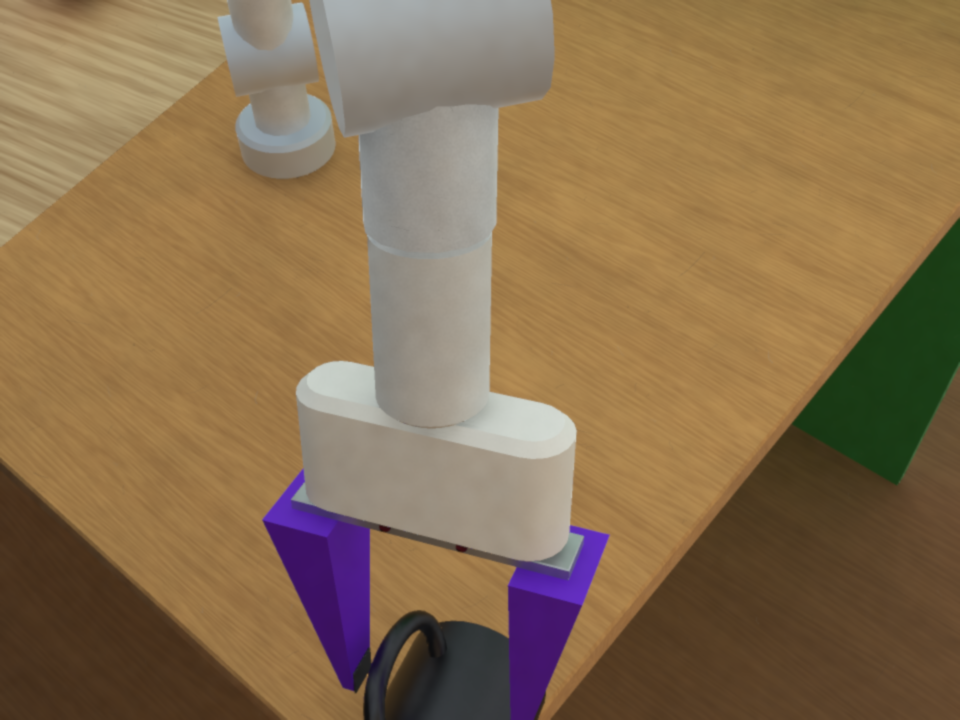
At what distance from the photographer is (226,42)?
0.820 metres

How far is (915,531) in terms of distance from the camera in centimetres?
166.2

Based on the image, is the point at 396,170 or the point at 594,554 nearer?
the point at 396,170

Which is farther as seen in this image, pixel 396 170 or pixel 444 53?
pixel 396 170

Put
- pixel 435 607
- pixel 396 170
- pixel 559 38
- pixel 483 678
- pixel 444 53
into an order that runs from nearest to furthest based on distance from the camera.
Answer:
1. pixel 444 53
2. pixel 396 170
3. pixel 483 678
4. pixel 435 607
5. pixel 559 38

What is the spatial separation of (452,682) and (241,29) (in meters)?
0.516

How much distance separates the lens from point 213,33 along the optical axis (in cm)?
104.3

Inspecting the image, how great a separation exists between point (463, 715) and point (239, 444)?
29.2cm

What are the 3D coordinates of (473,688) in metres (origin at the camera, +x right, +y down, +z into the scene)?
(-0.003, 0.160, 0.534)

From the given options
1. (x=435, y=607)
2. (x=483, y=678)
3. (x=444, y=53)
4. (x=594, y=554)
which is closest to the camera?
(x=444, y=53)

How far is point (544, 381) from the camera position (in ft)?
2.525

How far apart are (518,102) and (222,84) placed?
2.314ft

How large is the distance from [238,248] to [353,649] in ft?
1.420

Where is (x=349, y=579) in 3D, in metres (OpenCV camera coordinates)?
(-0.058, 0.098, 0.490)

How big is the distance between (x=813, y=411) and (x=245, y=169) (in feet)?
3.673

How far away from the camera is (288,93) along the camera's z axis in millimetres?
864

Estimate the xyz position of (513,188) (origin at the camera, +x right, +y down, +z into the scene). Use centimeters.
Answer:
(2.7, -14.0, 89.7)

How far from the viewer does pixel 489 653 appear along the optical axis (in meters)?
0.553

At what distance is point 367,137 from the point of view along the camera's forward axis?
0.353m

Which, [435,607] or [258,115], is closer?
[435,607]

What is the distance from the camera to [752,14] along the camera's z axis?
104.3 cm

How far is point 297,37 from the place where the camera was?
2.718ft

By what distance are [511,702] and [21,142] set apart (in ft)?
2.318
